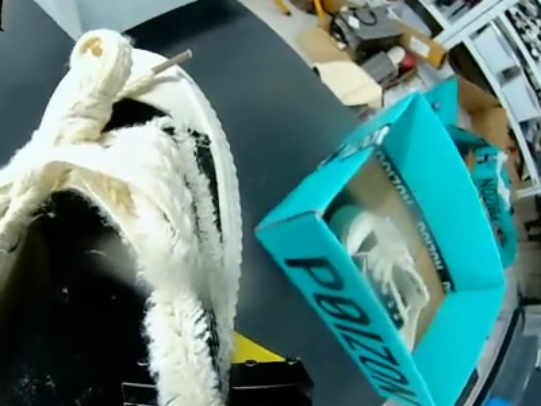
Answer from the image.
- Not the pixel distance, the real one: how far is point [56, 20] from the shoebox near [396, 264]?
[a] 123 centimeters
[b] 220 centimeters
[c] 68 centimeters
- [c] 68 centimeters
- what is distance of the shoebox near [396, 264] to the camera
[a] 24 centimeters
[b] 37 centimeters
[c] 15 centimeters
[d] 10 centimeters
- [b] 37 centimeters
- What is the distance between the camera and point [56, 20]?
[a] 32 centimeters
[b] 63 centimeters
- [a] 32 centimeters
- How far is point [329, 299] from where the picture was taken?
[a] 15 centimeters
[b] 33 centimeters
[c] 151 centimeters
[d] 71 centimeters
- [b] 33 centimeters
- what is distance of point [314, 4] to the camera
[a] 160 centimeters
[b] 83 centimeters
[c] 583 centimeters
[d] 305 centimeters
- [a] 160 centimeters
